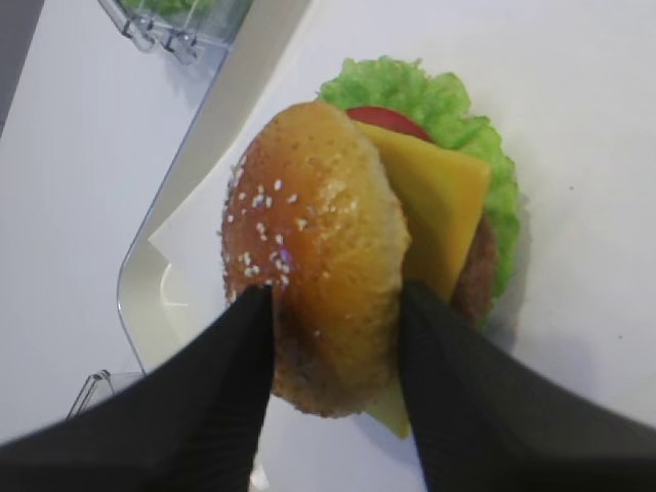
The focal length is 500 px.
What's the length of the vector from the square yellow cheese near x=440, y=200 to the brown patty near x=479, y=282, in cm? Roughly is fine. approximately 3cm
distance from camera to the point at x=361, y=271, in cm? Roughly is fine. approximately 11cm
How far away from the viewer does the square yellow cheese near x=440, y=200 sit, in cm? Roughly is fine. approximately 14cm
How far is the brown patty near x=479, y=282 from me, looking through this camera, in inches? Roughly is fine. approximately 6in
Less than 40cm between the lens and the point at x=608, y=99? yes
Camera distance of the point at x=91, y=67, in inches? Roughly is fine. approximately 17in
